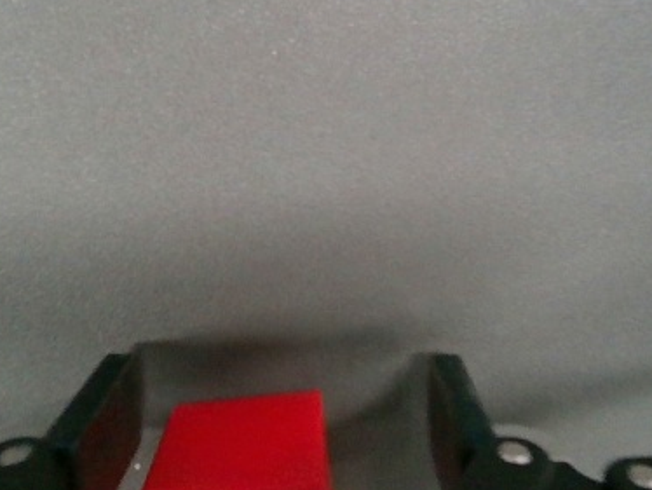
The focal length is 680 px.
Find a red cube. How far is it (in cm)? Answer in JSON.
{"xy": [237, 483], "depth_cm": 12.1}
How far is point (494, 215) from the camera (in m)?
0.153
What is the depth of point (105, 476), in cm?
13.4
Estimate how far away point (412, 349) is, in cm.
15.6
